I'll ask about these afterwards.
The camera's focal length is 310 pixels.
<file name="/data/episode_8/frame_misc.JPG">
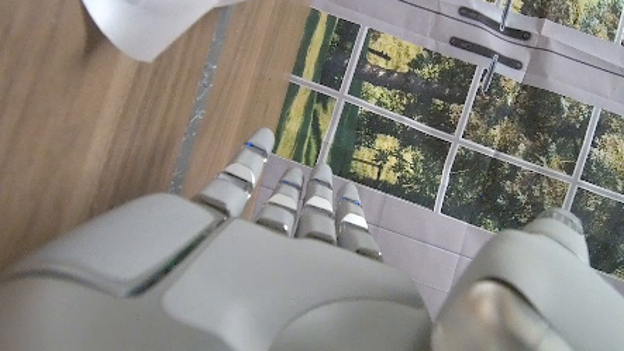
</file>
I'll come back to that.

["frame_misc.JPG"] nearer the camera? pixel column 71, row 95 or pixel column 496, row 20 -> pixel column 71, row 95
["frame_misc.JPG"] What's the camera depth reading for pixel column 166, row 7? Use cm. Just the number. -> 14.2
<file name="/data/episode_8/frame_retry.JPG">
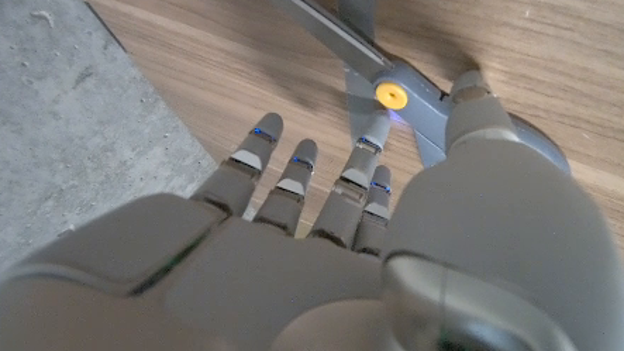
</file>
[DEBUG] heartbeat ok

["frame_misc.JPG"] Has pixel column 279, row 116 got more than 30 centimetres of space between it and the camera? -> Yes
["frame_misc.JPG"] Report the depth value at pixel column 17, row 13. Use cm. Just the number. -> 11.3
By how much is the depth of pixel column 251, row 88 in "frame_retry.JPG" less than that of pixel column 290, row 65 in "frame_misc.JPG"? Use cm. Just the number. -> 24.5
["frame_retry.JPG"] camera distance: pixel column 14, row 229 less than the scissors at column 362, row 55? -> No
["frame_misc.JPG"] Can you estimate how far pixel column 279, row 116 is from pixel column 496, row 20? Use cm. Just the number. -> 38.1
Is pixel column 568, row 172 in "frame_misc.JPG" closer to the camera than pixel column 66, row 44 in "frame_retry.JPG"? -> No
